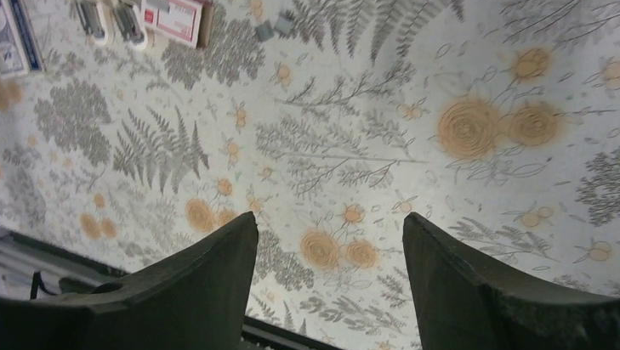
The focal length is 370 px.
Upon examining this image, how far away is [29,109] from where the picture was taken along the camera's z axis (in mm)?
505

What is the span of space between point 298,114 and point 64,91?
324 mm

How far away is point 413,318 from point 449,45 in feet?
0.749

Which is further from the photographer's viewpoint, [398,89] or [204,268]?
[398,89]

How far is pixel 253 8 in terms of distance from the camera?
30.5 cm

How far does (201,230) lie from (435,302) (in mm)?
353

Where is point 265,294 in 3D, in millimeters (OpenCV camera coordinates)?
(-47, 129, 399)

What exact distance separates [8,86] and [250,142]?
0.394 meters

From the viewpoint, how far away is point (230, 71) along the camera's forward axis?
33.4 cm

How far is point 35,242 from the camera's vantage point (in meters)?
0.617

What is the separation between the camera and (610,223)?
0.749ft

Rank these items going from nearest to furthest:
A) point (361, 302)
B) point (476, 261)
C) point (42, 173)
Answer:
point (476, 261) < point (361, 302) < point (42, 173)

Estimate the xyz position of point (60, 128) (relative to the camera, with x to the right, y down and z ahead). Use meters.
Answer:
(-0.318, -0.059, 0.485)

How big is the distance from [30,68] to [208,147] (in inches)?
10.11

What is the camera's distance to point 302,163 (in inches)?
12.89

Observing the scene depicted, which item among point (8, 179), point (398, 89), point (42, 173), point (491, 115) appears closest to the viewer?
point (491, 115)

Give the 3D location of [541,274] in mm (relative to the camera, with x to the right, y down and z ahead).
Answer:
(170, 73, 258)

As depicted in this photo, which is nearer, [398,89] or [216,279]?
[216,279]

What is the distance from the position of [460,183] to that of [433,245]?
0.597 feet

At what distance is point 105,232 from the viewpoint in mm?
510

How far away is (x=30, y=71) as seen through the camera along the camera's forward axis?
1.470ft

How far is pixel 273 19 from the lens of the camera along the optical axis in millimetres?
299
